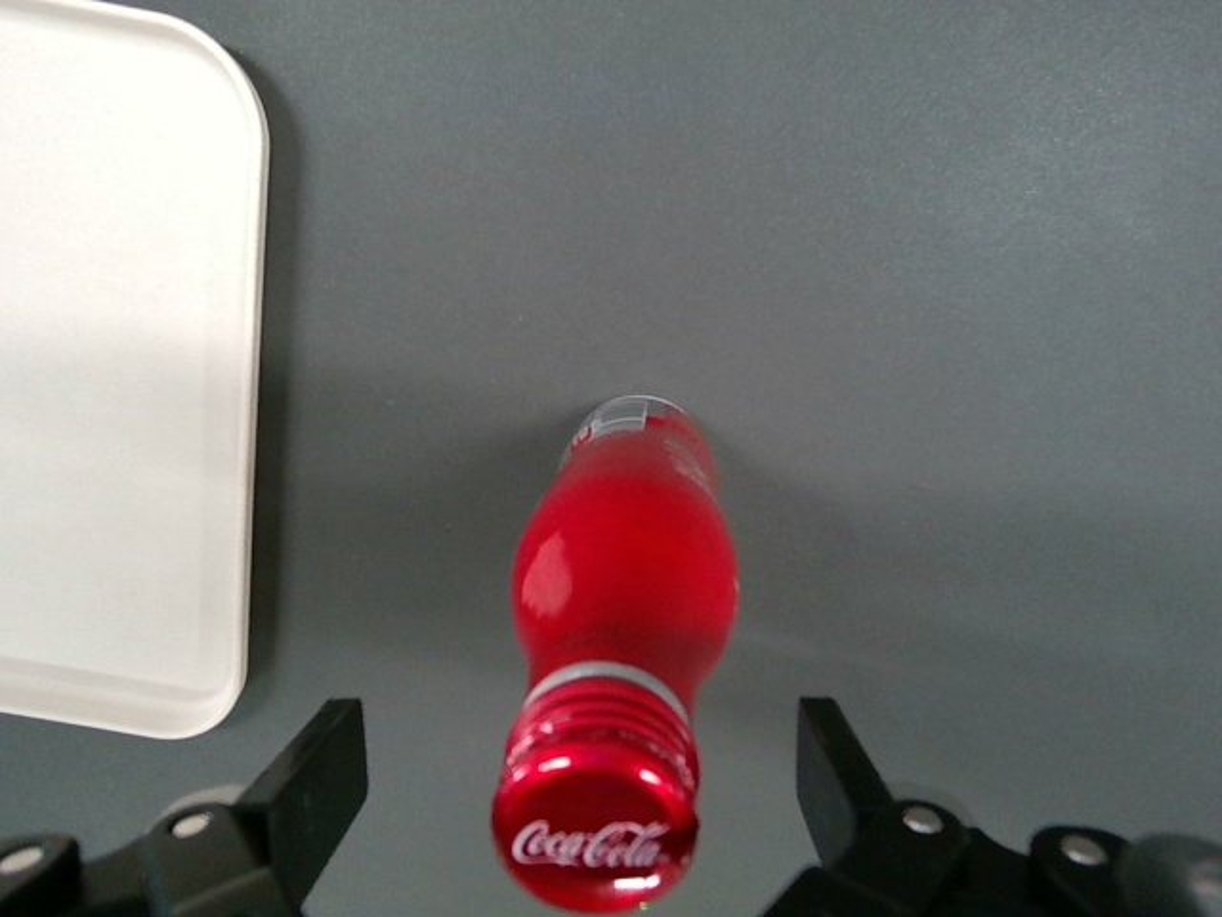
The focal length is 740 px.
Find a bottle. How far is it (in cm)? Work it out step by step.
Position in the image: (625, 577)
Edges: (523, 646), (714, 662)
Span in pixels = sqrt((714 - 523)^2 + (662 - 646)^2) = 192 px
Physical span: about 3.7 cm
Distance from the camera = focal length * physical span / span in pixels = 740 * 3.7 / 192 = 14.3 cm
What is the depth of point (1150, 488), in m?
0.273
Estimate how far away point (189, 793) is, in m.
0.320
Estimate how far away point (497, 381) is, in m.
0.271
